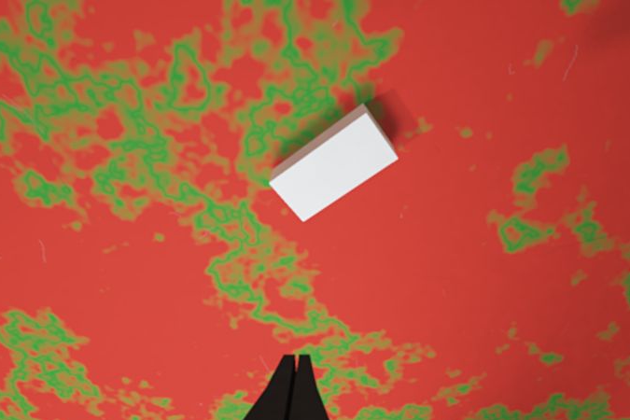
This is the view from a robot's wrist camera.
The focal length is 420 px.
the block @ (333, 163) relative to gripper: right by 0.2 inches; up by 0.3 inches; forward by 4.2 inches
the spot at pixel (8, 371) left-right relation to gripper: left
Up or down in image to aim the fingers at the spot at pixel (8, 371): down
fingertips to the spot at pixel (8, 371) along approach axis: 4.7 inches
